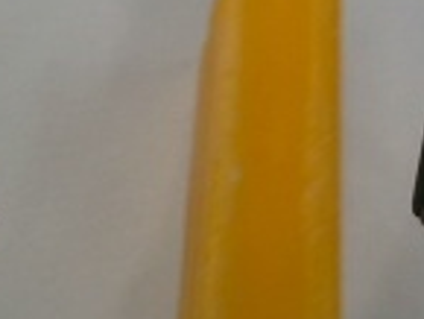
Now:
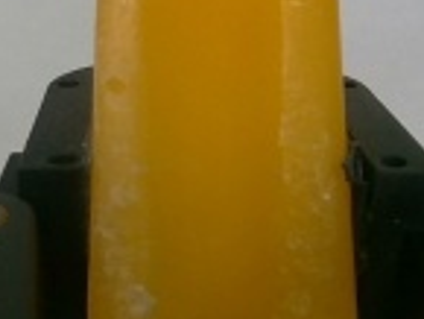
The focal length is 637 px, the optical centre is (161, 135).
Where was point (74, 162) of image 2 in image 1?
on the gripper
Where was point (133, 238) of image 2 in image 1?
moved
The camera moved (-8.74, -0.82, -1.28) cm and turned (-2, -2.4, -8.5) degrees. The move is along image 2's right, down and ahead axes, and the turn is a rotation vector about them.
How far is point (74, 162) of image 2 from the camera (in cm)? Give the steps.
In image 1: it moves with the camera, so can't triangulate
Estimated depth ≈ 8.5 cm
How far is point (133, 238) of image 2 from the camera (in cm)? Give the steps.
In image 1: it moved, so can't triangulate
Estimated depth ≈ 7.8 cm
